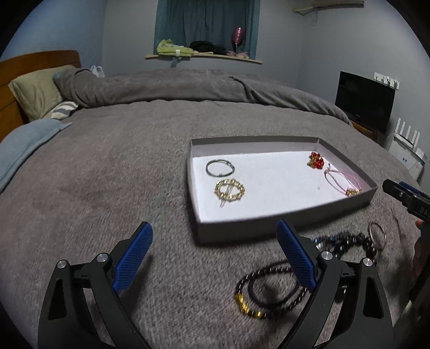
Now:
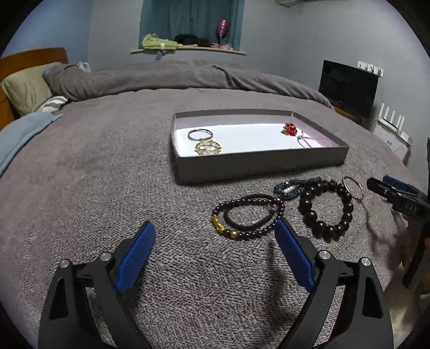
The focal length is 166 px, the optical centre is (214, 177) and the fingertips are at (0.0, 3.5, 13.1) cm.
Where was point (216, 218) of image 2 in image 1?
[240, 298]
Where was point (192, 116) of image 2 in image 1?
[210, 143]
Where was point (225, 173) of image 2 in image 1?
[250, 234]
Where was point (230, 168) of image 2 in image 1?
[256, 230]
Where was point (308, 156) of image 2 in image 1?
[337, 206]
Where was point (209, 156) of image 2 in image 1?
[233, 222]
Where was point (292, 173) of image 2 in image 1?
[320, 224]
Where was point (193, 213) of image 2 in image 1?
[215, 289]
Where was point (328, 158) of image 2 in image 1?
[357, 203]
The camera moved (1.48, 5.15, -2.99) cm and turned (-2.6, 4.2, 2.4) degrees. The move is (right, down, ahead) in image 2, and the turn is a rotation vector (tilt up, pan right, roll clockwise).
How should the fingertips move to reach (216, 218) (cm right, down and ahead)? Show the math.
Same point in image 1: (240, 298)
Lens distortion: too large to triangulate
Depth by eye ≈ 13.5 cm
Right of the camera = (x - centre x) * depth / focal length = (216 - 214) * 13.5 / 166 = 0.2 cm
Down from the camera = (y - centre y) * depth / focal length = (218 - 177) * 13.5 / 166 = 3.3 cm
From the fingertips = (right, down, depth) - fingertips = (0.2, 3.3, 13.5) - (0.0, 3.5, 13.1) = (0.2, -0.2, 0.4) cm
Is that point where the fingertips would close? yes
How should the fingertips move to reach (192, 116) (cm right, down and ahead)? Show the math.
Same point in image 1: (210, 143)
Lens distortion: too large to triangulate
Depth by eye ≈ 32.0 cm
Right of the camera ≈ -4.5 cm
Down from the camera ≈ -12.6 cm
From the fingertips = (right, down, depth) - fingertips = (-4.5, -12.6, 32.0) - (0.0, 3.5, 13.1) = (-4.5, -16.1, 18.9) cm
Is that point where the fingertips would close? no
